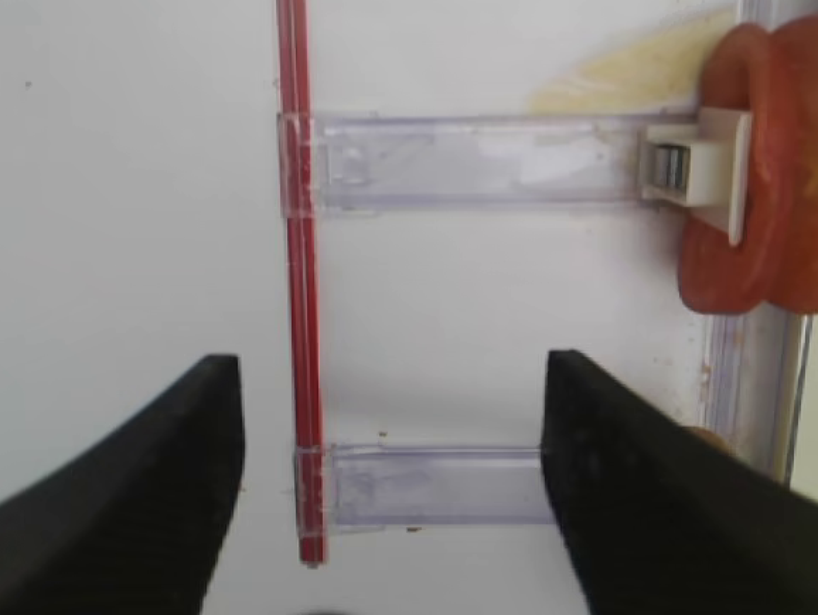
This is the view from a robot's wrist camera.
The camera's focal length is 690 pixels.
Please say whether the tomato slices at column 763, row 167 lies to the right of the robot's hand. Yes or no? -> yes
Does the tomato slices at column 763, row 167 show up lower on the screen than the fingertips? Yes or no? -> no
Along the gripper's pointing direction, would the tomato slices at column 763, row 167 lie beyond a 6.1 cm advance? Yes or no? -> yes
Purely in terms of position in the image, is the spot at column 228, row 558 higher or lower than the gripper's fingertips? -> lower
